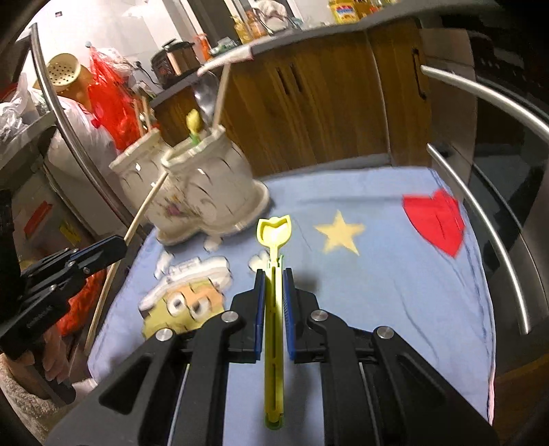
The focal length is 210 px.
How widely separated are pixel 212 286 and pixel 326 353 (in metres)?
0.174

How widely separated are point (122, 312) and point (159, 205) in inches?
6.56

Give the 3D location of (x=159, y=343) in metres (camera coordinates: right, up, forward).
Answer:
(-0.041, -0.044, 0.060)

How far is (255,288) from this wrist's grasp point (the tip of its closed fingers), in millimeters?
30

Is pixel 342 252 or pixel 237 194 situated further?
pixel 237 194

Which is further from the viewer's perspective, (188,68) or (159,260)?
(188,68)

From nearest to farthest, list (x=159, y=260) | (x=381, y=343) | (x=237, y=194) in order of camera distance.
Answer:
(x=381, y=343) → (x=237, y=194) → (x=159, y=260)

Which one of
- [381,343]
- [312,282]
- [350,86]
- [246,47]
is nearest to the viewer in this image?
[381,343]

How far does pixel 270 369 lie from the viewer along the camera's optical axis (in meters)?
0.092

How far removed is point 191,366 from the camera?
5.3cm

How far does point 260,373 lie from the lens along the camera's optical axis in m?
0.132

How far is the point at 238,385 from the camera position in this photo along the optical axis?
12.9 cm

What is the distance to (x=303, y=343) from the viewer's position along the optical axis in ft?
0.229

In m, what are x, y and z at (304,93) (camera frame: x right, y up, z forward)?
(0.148, 0.607, 0.827)

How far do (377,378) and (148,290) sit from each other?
0.931 feet

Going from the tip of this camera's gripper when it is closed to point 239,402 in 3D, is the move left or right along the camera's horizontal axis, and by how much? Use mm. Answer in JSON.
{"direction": "left", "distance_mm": 26}

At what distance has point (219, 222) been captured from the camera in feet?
0.780

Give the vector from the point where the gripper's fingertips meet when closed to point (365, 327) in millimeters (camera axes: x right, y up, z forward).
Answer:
(68, -39, 2)

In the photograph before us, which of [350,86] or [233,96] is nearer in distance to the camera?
[350,86]

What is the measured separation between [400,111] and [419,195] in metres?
0.670

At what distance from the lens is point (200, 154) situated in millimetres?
187

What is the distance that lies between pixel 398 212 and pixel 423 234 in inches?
1.48

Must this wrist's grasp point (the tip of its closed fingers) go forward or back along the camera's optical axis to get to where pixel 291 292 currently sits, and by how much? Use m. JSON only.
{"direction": "back", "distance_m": 0.033}

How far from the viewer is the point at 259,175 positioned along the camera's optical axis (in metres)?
1.211

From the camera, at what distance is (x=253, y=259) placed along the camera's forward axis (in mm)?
223

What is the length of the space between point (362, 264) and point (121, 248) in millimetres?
200

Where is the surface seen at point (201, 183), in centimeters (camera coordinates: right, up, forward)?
(-7.0, 4.1, 19.9)
